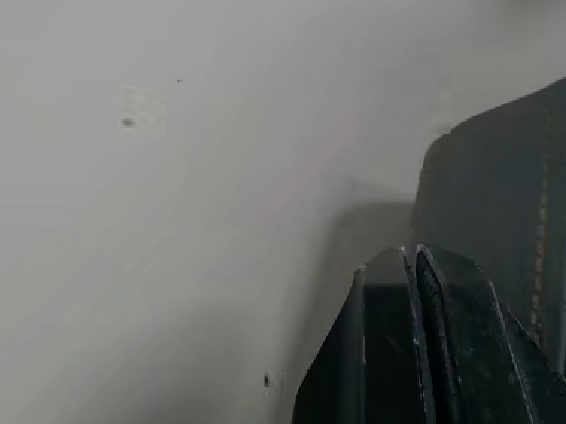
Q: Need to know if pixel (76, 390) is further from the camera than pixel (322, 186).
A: No
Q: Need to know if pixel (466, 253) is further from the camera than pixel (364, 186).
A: No
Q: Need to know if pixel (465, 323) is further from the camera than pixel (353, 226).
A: No
